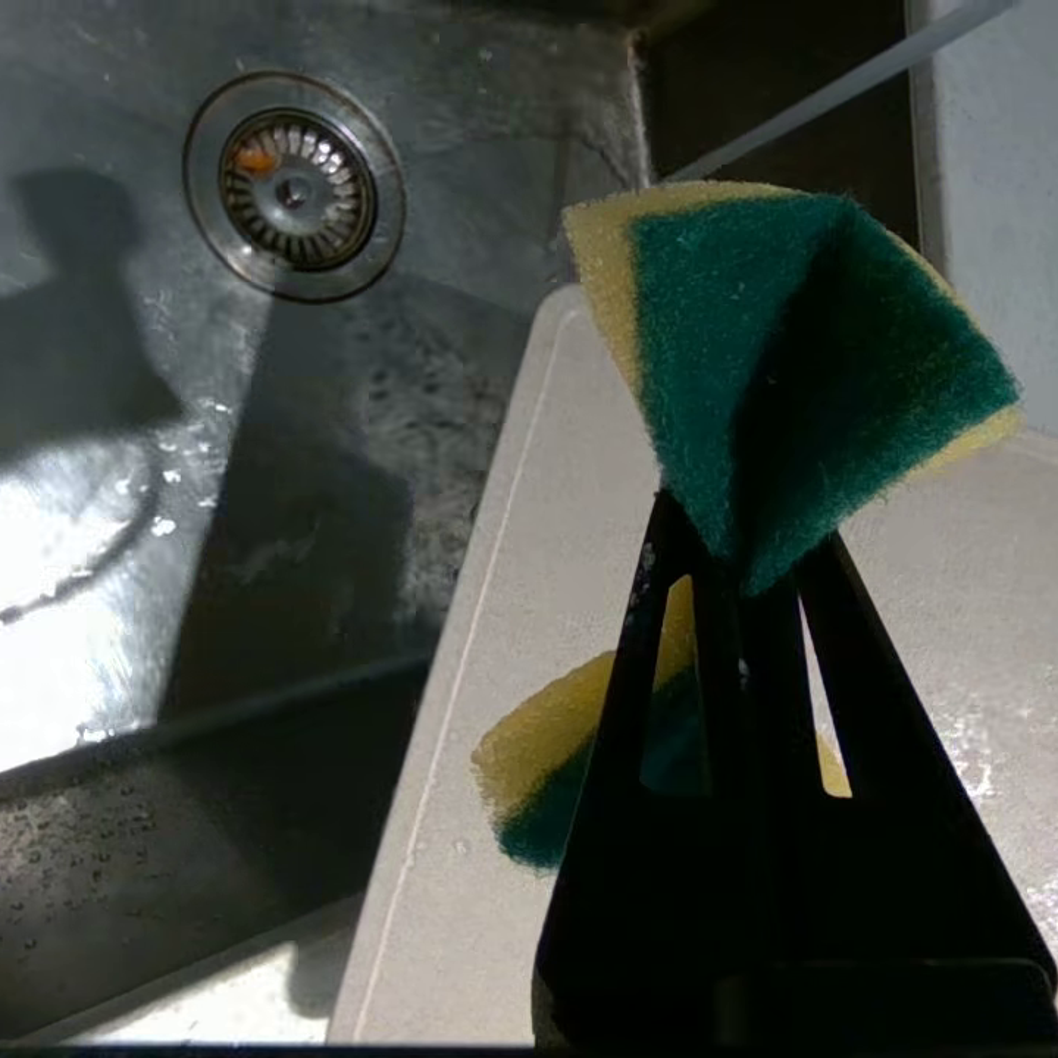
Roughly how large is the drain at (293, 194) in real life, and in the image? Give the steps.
Physical size ≈ 11.9 cm
Edge pixels: (293, 75), (293, 299)
Size in pixels = 299 − 75 = 224 px
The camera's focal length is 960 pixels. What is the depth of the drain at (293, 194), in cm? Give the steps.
Depth = focal length × physical size / size in pixels = 960 × 11.9 / 224 = 51.0 cm
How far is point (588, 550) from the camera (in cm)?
25.1
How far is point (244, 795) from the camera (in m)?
0.43
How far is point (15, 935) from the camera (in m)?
0.34
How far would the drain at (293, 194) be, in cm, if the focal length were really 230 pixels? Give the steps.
Depth = focal length × physical size / size in pixels = 230 × 11.9 / 224 = 12.2 cm
